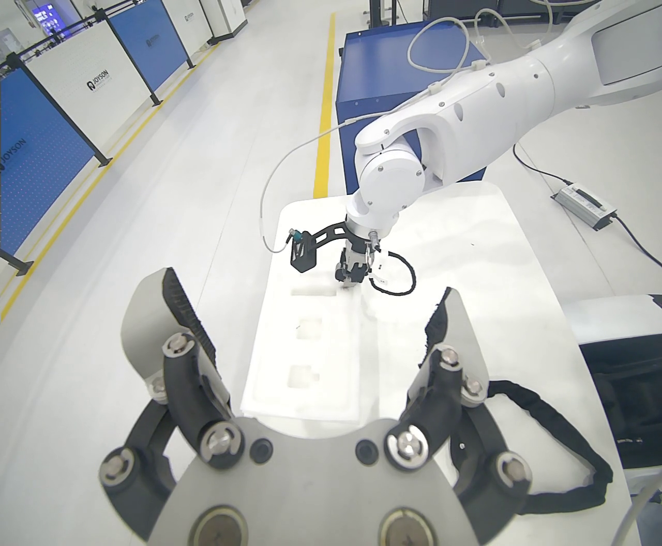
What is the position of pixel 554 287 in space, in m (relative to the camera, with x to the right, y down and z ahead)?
(1.063, 0.047, 1.049)

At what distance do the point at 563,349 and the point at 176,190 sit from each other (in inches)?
96.02

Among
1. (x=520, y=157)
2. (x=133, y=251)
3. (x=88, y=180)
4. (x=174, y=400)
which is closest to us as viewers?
(x=174, y=400)

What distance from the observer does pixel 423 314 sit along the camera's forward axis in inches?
19.23

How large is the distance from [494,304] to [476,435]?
0.50m

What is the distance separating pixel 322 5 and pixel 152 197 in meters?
5.77

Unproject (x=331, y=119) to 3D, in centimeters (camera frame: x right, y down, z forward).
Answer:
(13.0, -140.1, 215.5)

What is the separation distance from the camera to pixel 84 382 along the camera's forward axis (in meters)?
1.22

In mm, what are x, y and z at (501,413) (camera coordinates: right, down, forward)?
(293, 216, 373)

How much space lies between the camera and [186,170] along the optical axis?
218.2 centimetres

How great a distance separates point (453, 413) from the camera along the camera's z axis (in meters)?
0.07

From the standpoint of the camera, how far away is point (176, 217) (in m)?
1.83

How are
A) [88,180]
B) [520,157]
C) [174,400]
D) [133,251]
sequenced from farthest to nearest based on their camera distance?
[88,180], [133,251], [520,157], [174,400]

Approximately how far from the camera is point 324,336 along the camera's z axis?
47.0 centimetres

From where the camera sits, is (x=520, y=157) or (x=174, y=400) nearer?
(x=174, y=400)

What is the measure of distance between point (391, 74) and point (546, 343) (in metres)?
0.74

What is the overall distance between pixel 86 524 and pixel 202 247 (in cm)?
142.0

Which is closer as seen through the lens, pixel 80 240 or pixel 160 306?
pixel 160 306

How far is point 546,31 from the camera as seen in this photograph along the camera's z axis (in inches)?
94.62

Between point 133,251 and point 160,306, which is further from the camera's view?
point 133,251

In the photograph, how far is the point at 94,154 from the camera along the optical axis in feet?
8.47

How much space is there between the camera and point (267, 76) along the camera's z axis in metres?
3.04

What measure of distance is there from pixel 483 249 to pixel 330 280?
34.9 cm
